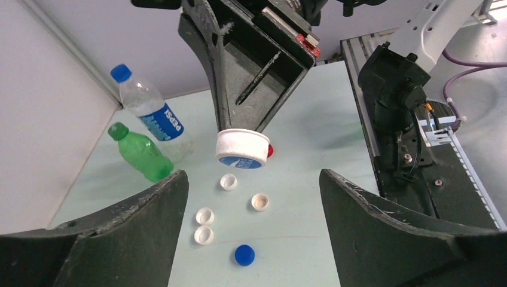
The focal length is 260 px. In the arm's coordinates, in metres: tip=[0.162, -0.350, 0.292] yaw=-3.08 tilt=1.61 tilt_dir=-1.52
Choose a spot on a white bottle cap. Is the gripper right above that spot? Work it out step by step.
White bottle cap: pixel (241, 143)
Spot straight below the gripper: (251, 174)
Error right in the image ~ 0.001 m
Error up in the image ~ 0.007 m
Image right, in the arm's axes = (cos(yaw), sin(yaw)) = (cos(-3.08), sin(-3.08)) = (-0.998, -0.062)
Image up, in the arm's axes = (-sin(yaw), cos(yaw)) = (0.062, -0.998)
Move = error right * image right + error up * image up = 0.001 * (-0.998, -0.062) + 0.007 * (0.062, -0.998) = (-0.001, -0.007) m
New position = tip + move = (0.162, -0.350) + (-0.001, -0.007) = (0.161, -0.357) m
Length of the move = sqrt((-0.001)**2 + (-0.007)**2) = 0.007 m
Lined up (within 0.02 m)? 0.007 < 0.02, so yes
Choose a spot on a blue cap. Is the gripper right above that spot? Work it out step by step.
Blue cap: pixel (243, 254)
Spot straight below the gripper: (251, 174)
Error right in the image ~ -0.106 m
Error up in the image ~ 0.052 m, ignoring height (the point only appears below the landing spot because of the viewpoint)
Image right, in the arm's axes = (cos(yaw), sin(yaw)) = (cos(-3.08), sin(-3.08)) = (-0.998, -0.062)
Image up, in the arm's axes = (-sin(yaw), cos(yaw)) = (0.062, -0.998)
Move = error right * image right + error up * image up = -0.106 * (-0.998, -0.062) + 0.052 * (0.062, -0.998) = (0.109, -0.045) m
New position = tip + move = (0.162, -0.350) + (0.109, -0.045) = (0.271, -0.395) m
Length of the move = sqrt(0.109**2 + (-0.045)**2) = 0.118 m
Lined up (within 0.02 m)? 0.118 >= 0.02, so no
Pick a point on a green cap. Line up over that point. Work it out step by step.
Green cap: pixel (118, 131)
Spot straight below the gripper: (251, 174)
Error right in the image ~ -0.291 m
Error up in the image ~ 0.234 m
Image right, in the arm's axes = (cos(yaw), sin(yaw)) = (cos(-3.08), sin(-3.08)) = (-0.998, -0.062)
Image up, in the arm's axes = (-sin(yaw), cos(yaw)) = (0.062, -0.998)
Move = error right * image right + error up * image up = -0.291 * (-0.998, -0.062) + 0.234 * (0.062, -0.998) = (0.305, -0.215) m
New position = tip + move = (0.162, -0.350) + (0.305, -0.215) = (0.467, -0.565) m
Length of the move = sqrt(0.305**2 + (-0.215)**2) = 0.373 m
Lined up before the move (within 0.02 m)? 0.373 >= 0.02, so no
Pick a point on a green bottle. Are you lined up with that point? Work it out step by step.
Green bottle: pixel (140, 152)
Spot straight below the gripper: (251, 174)
Error right in the image ~ -0.283 m
Error up in the image ~ 0.226 m
Image right, in the arm's axes = (cos(yaw), sin(yaw)) = (cos(-3.08), sin(-3.08)) = (-0.998, -0.062)
Image up, in the arm's axes = (-sin(yaw), cos(yaw)) = (0.062, -0.998)
Move = error right * image right + error up * image up = -0.283 * (-0.998, -0.062) + 0.226 * (0.062, -0.998) = (0.296, -0.208) m
New position = tip + move = (0.162, -0.350) + (0.296, -0.208) = (0.458, -0.558) m
Length of the move = sqrt(0.296**2 + (-0.208)**2) = 0.362 m
Lined up (within 0.02 m)? 0.362 >= 0.02, so no
